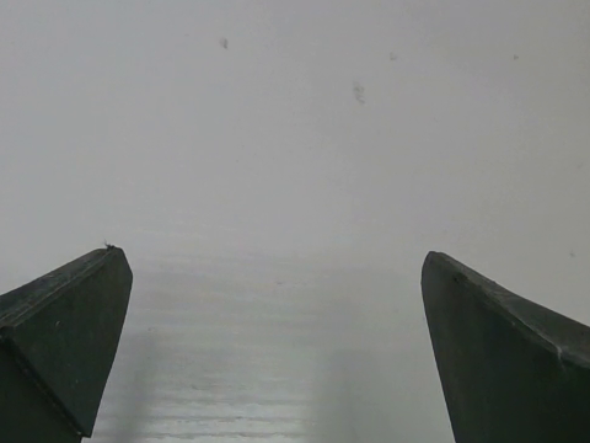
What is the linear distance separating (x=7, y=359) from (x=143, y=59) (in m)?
0.207

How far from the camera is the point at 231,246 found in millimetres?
221

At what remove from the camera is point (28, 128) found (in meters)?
0.235

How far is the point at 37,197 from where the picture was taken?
219mm

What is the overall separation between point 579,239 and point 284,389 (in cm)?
15.7

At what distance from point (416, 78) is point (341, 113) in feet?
0.174

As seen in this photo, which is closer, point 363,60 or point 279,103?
point 279,103

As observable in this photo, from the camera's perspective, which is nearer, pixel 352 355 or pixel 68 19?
pixel 352 355

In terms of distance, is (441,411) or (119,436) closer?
(119,436)

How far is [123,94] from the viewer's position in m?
0.252

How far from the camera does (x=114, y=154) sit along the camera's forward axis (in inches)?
9.24

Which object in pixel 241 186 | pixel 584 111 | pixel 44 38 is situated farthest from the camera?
pixel 584 111

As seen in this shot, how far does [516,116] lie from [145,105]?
0.193 metres

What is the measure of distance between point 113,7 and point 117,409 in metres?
0.205

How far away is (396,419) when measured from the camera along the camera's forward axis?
0.650 feet

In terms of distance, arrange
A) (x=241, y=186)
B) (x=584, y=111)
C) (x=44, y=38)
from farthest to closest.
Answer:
(x=584, y=111) → (x=44, y=38) → (x=241, y=186)

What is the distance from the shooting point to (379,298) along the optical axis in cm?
22.0

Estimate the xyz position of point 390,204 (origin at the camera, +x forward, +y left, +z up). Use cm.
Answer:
(24.4, -4.3, 0.8)

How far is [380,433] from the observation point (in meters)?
0.194

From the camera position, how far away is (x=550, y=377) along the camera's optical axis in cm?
7.6

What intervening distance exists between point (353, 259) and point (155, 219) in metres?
0.085

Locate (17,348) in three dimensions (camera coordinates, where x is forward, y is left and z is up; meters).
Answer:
(0.091, 0.048, -0.022)

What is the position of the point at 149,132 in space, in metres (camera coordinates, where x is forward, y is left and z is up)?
(0.243, 0.067, 0.041)
